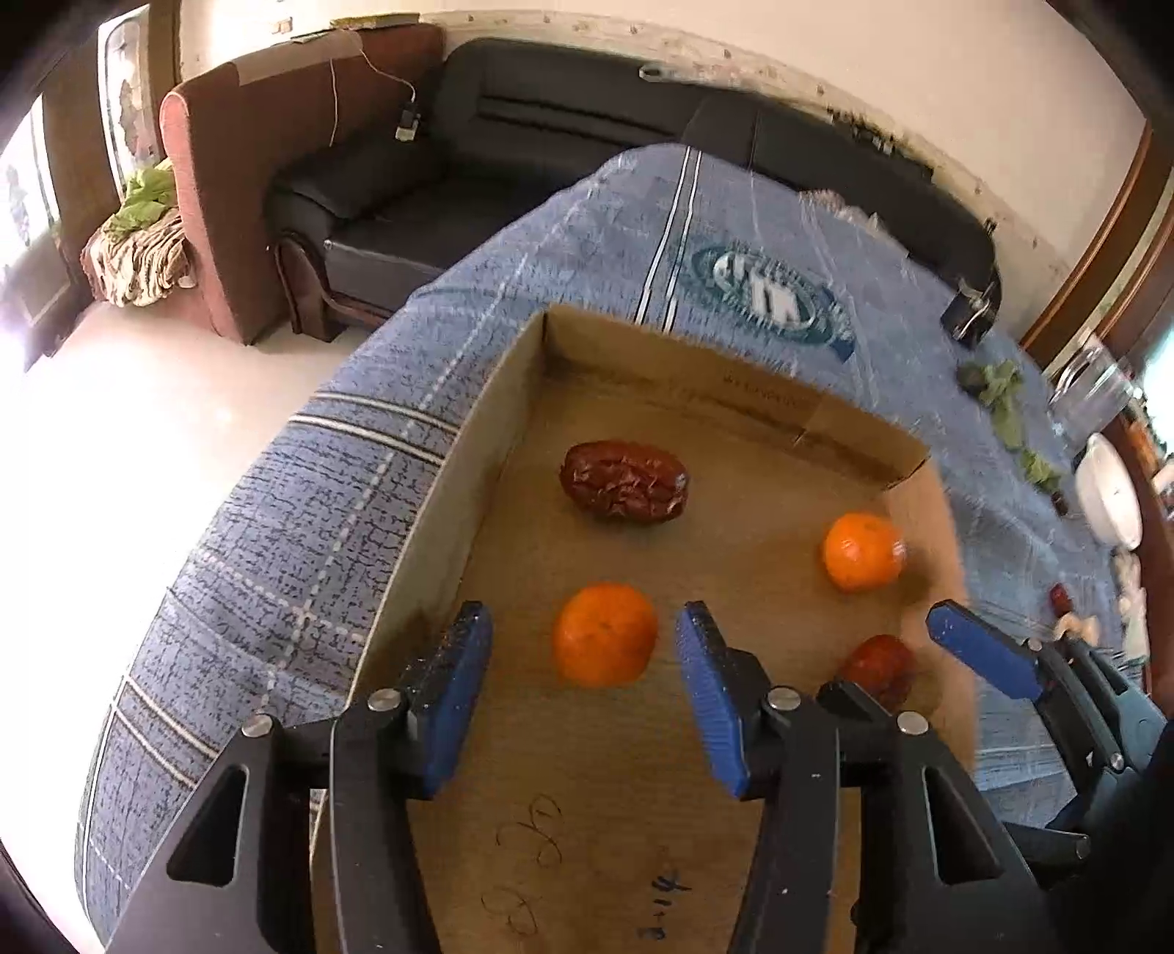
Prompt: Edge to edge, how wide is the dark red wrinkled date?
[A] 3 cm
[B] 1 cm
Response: A

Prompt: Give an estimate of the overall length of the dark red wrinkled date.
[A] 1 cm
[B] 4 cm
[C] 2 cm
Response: B

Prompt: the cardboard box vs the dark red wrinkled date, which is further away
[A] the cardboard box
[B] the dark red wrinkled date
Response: B

